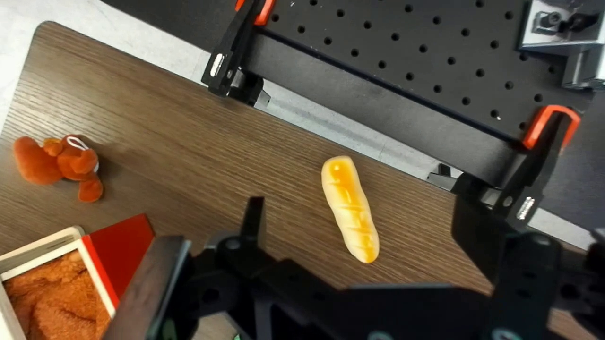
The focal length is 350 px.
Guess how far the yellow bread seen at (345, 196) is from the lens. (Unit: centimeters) 29.8 cm
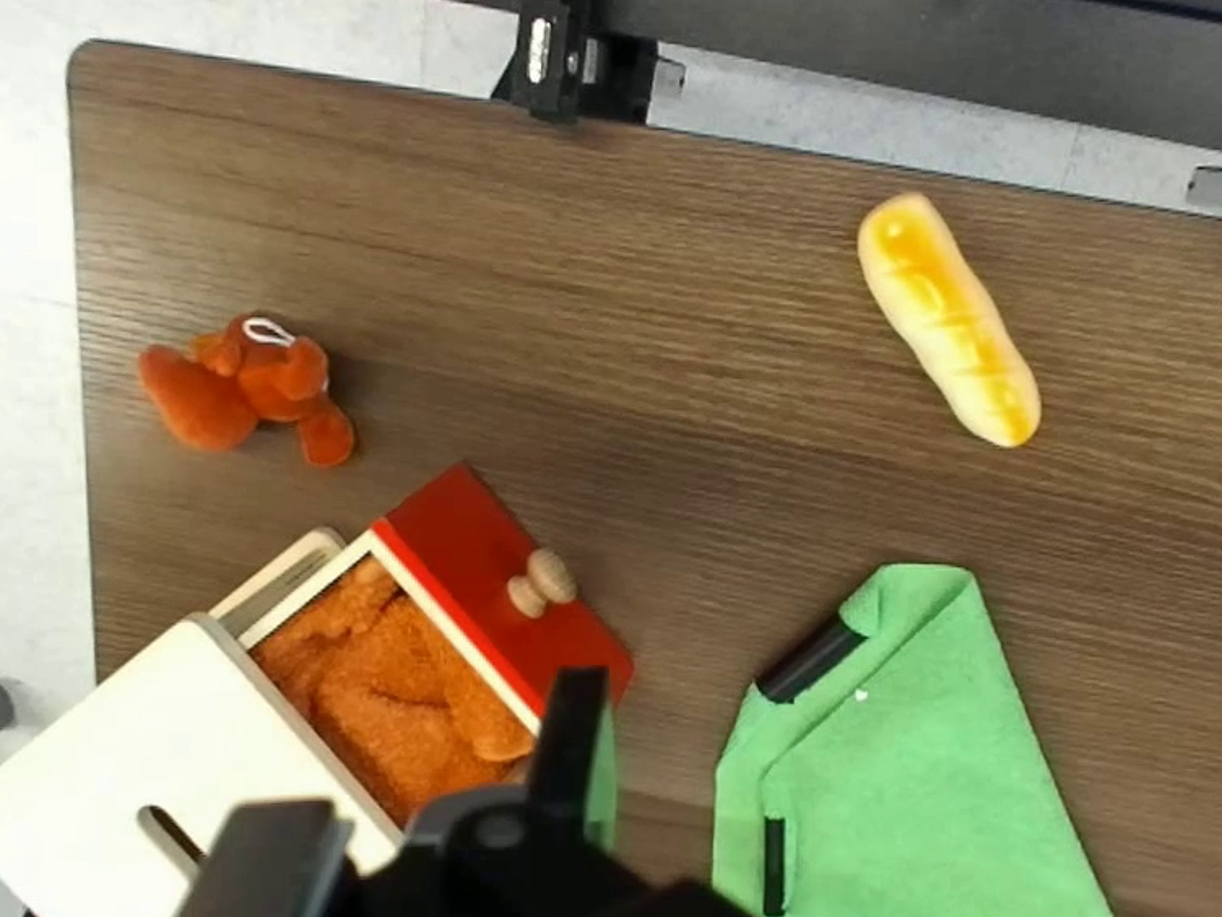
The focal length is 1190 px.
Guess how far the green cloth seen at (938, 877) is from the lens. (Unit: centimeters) 51.5 cm
